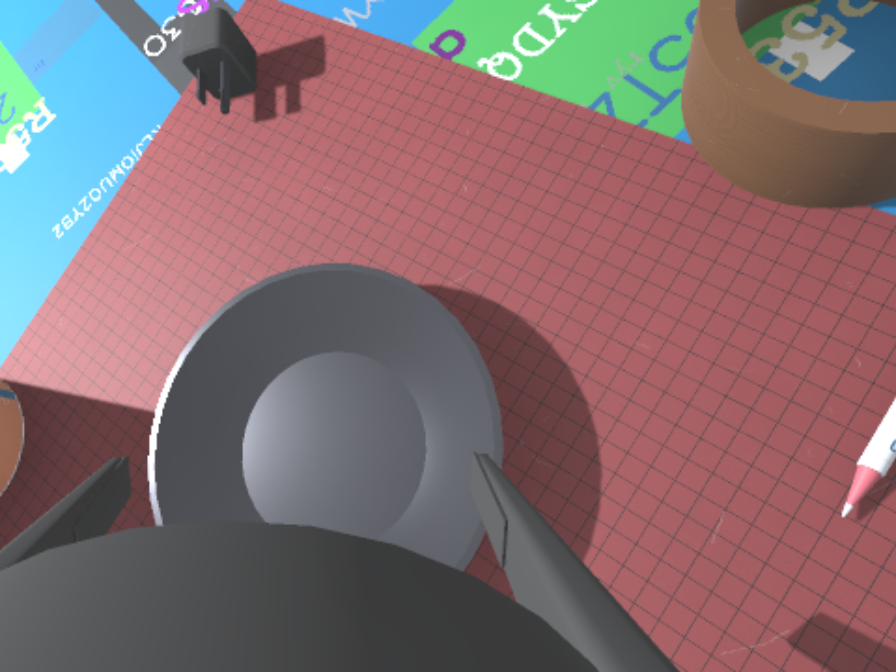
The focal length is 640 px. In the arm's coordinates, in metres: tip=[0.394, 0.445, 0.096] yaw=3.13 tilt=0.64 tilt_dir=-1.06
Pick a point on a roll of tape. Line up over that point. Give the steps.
Roll of tape: at (807, 129)
Spot straight below the gripper: (413, 491)
Error right in the picture ≈ 0.135 m
Error up in the picture ≈ 0.099 m
Picture right, in the arm's axes = (cos(yaw), sin(yaw)) = (cos(3.13), sin(3.13)) = (-1.000, 0.012)
Picture up, in the arm's axes = (-sin(yaw), cos(yaw)) = (-0.012, -1.000)
Move = error right × picture right + error up × picture up = 0.135 × (-1.000, 0.012) + 0.099 × (-0.012, -1.000) = (-0.136, -0.097) m
Target = tip + move = (0.394, 0.445) + (-0.136, -0.097) = (0.258, 0.348) m
Length of the move = √((-0.136)² + (-0.097)²) = 0.167 m
Lined up already (within 0.02 m)? 0.167 ≥ 0.02, so no
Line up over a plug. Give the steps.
Plug: at (217, 56)
Spot straight below the gripper: (413, 491)
Error right in the picture ≈ -0.080 m
Error up in the picture ≈ 0.201 m
Picture right, in the arm's axes = (cos(yaw), sin(yaw)) = (cos(3.13), sin(3.13)) = (-1.000, 0.012)
Picture up, in the arm's axes = (-sin(yaw), cos(yaw)) = (-0.012, -1.000)
Move = error right × picture right + error up × picture up = -0.080 × (-1.000, 0.012) + 0.201 × (-0.012, -1.000) = (0.078, -0.202) m
Target = tip + move = (0.394, 0.445) + (0.078, -0.202) = (0.472, 0.243) m
Length of the move = √(0.078² + (-0.202)²) = 0.217 m
Lined up already (within 0.02 m)? 0.217 ≥ 0.02, so no
